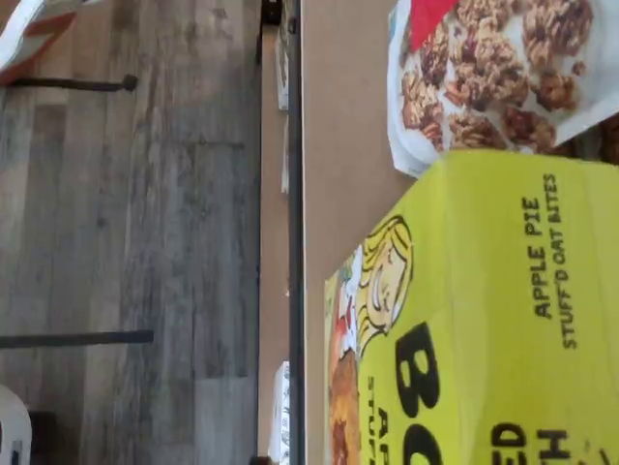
Prompt: What distance separates the surface at column 421, row 38 from the camera? No need to be exact. Reply in plain English.
Response: Estimated at 267 mm.

Prompt: Are the camera and the surface at column 323, row 232 separated by more than 100 mm?
Response: yep

Prompt: Determine whether the surface at column 243, row 349 is positioned at a distance of less than 1300 mm from the camera.
Response: yep

Prompt: quick check: the surface at column 577, row 231 or the surface at column 9, row 199 closer to cam? Reply in plain English.
Response: Going with the surface at column 577, row 231.

Prompt: I want the depth gap: how far behind the surface at column 401, row 208 is the surface at column 330, row 17? No need to be exact. Reply in plain English.
Response: Roughly 160 mm.

Prompt: If I drew a straight line from the surface at column 330, row 17 to the surface at column 577, row 231, how long would it be? No need to be exact. Reply in plain English.
Response: That's roughly 235 mm.

